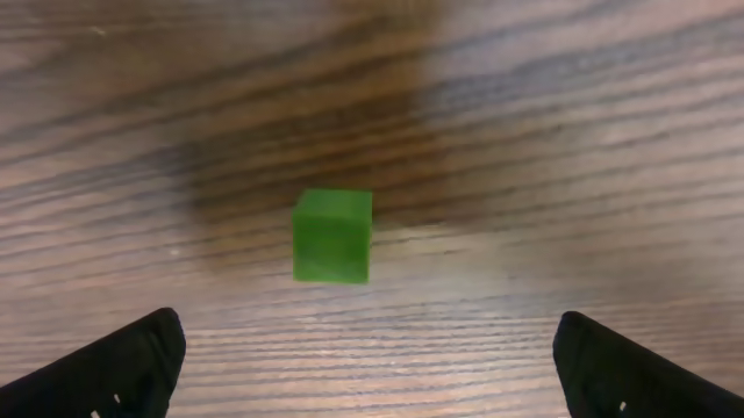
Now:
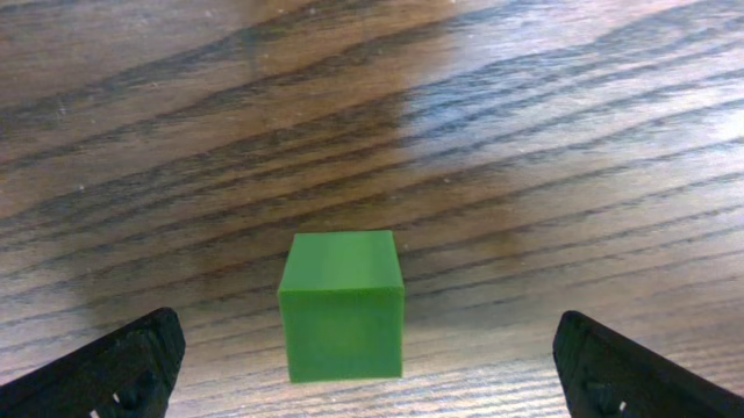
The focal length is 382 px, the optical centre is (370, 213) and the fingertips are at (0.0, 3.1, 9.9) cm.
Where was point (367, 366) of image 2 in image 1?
[345, 273]
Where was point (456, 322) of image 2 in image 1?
[416, 264]
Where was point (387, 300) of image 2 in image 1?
[360, 229]
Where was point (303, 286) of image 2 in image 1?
[307, 214]
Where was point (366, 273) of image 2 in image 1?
[349, 211]
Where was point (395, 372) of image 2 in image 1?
[363, 280]
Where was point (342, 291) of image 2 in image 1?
[332, 219]
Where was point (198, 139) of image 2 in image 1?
[244, 121]
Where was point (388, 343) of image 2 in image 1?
[359, 258]
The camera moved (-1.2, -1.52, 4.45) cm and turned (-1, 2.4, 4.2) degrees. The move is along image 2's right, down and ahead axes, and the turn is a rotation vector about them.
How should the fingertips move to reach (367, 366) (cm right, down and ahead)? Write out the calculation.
In image 1: (345, 273)
Lens distortion: small
With the camera's turn undone = (345, 273) rotated by (1, -2.4, -4.2) degrees = (333, 269)
Parallax in y = 269 − 366 = -97 px
Pixels from centre = 269 − 213 = 56 px
Depth = (focal length × move down − pixels from centre × move ahead) ÷ parallax = (382 × (-1.52) − 56 × 4.45) ÷ (-97) = (-580.64 − 249.2) ÷ (-97) = -829.84 ÷ (-97) = 8.6 cm
Right of the camera = (x − centre x) × depth ÷ focal length = (367 − 370) × 8.6 ÷ 382 = -0.1 cm
Down from the camera = (y − centre y) × depth ÷ focal length = (366 − 213) × 8.6 ÷ 382 = 3.4 cm
From the fingertips = (right, down, depth) − fingertips = (-0.1, 3.4, 8.6) − (0.0, 3.1, 9.9) = (-0.1, 0.3, -1.3) cm
Would closing now pinch that exact spot? yes
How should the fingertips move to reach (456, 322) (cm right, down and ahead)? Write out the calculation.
In image 1: (416, 264)
Lens distortion: small
With the camera's turn undone = (416, 264) rotated by (1, -2.4, -4.2) degrees = (403, 254)
Parallax in y = 254 − 322 = -68 px
Pixels from centre = 254 − 213 = 41 px
Depth = (focal length × move down − pixels from centre × move ahead) ÷ parallax = (382 × (-1.52) − 41 × 4.45) ÷ (-68) = (-580.64 − 182.45) ÷ (-68) = -763.09 ÷ (-68) = 11.2 cm
Right of the camera = (x − centre x) × depth ÷ focal length = (456 − 370) × 11.2 ÷ 382 = 2.5 cm
Down from the camera = (y − centre y) × depth ÷ focal length = (322 − 213) × 11.2 ÷ 382 = 3.2 cm
From the fingertips = (right, down, depth) − fingertips = (2.5, 3.2, 11.2) − (0.0, 3.1, 9.9) = (2.5, 0.1, 1.3) cm
Would closing now pinch that exact spot? maybe
